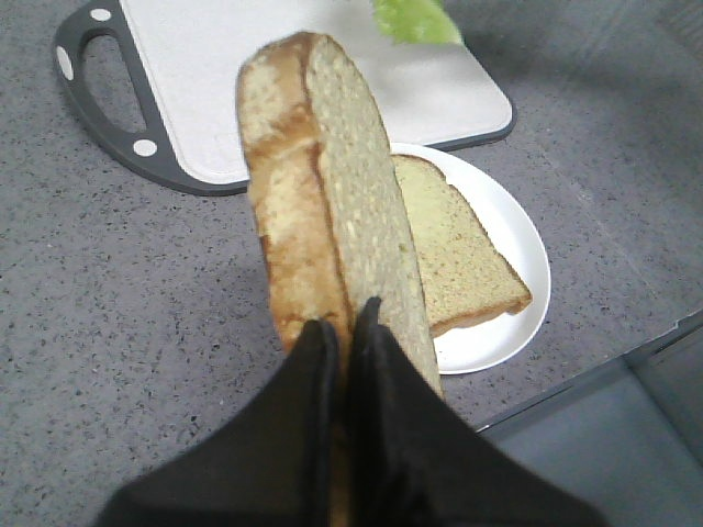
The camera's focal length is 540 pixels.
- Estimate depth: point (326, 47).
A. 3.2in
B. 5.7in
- B.
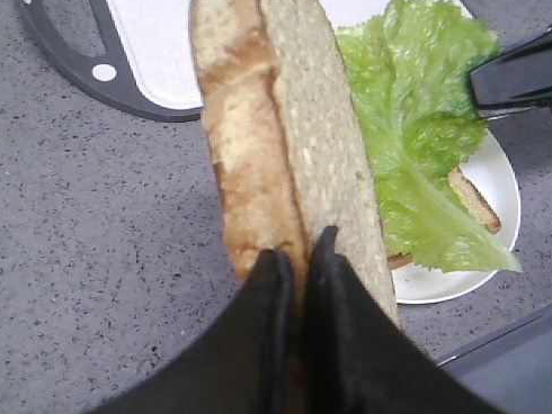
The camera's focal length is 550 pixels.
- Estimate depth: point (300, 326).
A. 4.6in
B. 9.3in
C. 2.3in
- A.
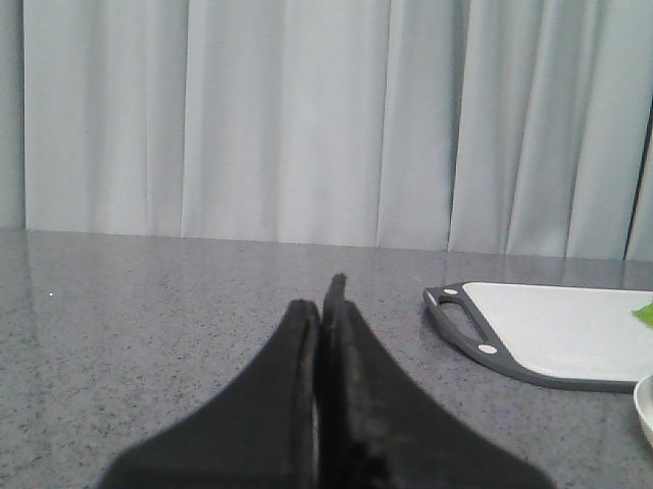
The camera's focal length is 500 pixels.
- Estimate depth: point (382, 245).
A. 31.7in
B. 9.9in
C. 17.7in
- A.
